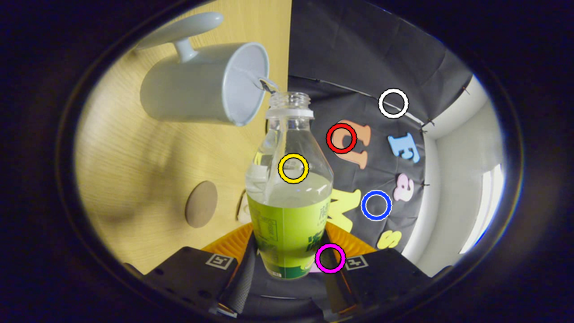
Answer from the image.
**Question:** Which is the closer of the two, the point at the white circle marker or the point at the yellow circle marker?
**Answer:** the point at the yellow circle marker

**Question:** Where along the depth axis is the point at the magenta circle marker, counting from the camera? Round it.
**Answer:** 0.07 meters

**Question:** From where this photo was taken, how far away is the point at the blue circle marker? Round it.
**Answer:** 0.81 meters

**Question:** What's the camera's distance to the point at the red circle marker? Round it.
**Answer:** 0.83 meters

